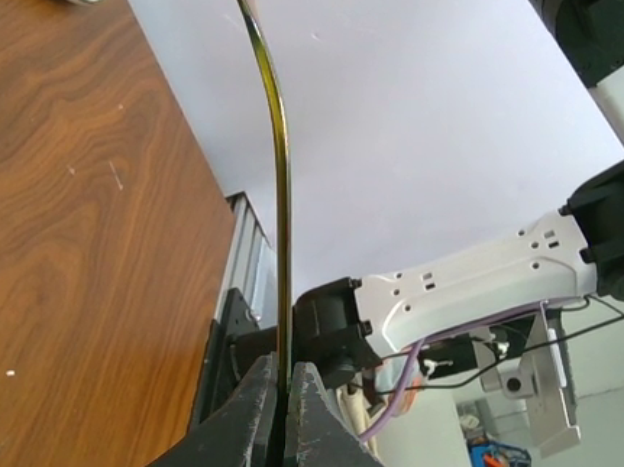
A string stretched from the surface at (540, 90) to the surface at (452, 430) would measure 98 in.
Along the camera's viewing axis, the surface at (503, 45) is 27 in out.
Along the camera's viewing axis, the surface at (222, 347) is 21 in out.
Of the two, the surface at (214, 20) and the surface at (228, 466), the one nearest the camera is the surface at (228, 466).
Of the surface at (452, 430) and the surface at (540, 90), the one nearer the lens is the surface at (540, 90).
